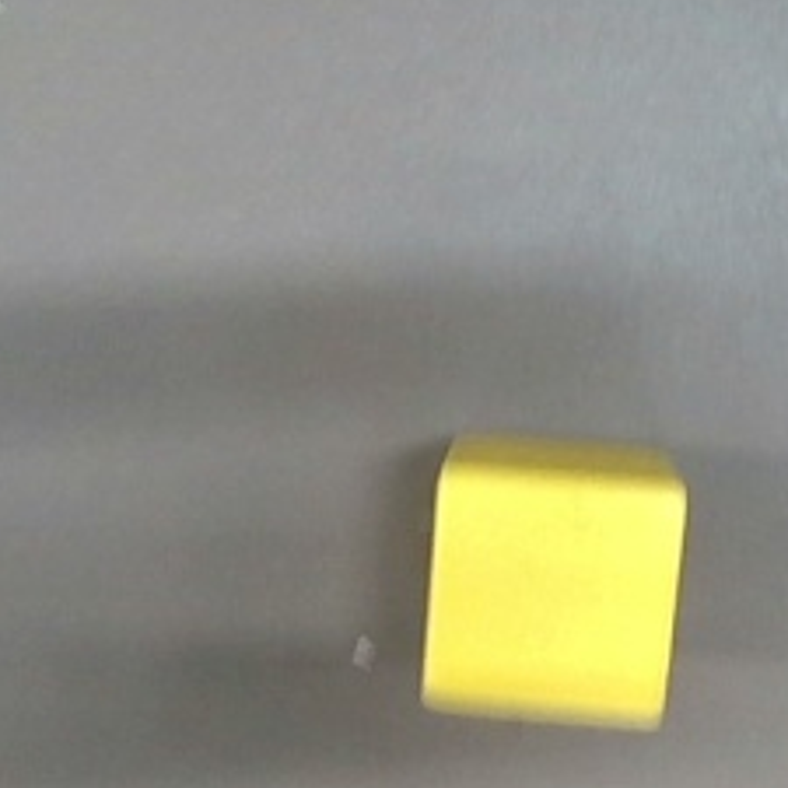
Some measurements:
Input: How much is the width of the block (m)?
Output: 0.050
Input: Distance of the block from the lens (m)?
Output: 0.279
